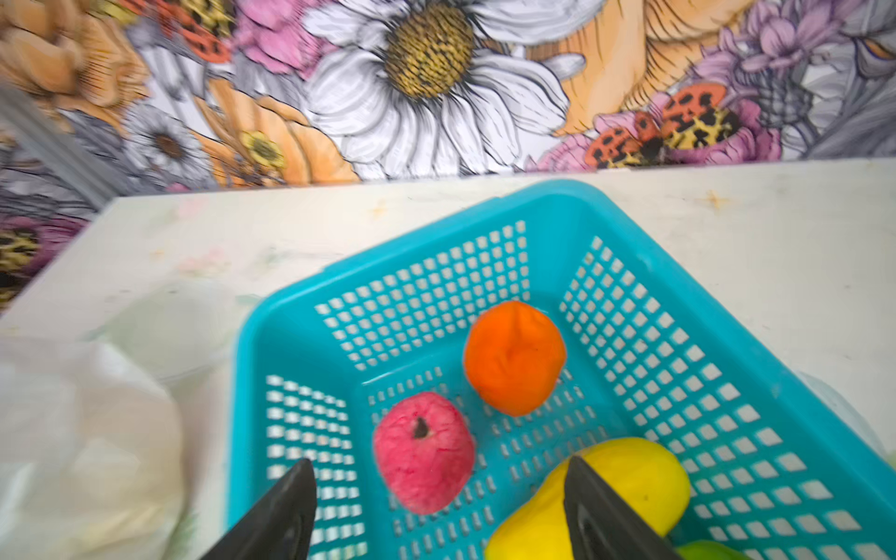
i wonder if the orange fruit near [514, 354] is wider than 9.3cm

Nope

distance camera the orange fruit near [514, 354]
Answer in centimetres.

It's 20cm away.

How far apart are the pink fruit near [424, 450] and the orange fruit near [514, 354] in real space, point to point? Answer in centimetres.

Just about 8cm.

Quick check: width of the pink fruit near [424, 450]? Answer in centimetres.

Around 6cm, I'd say.

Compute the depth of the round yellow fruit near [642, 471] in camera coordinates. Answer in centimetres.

It's roughly 17cm from the lens.

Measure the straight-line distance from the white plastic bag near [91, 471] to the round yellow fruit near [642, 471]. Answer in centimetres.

Looks like 32cm.

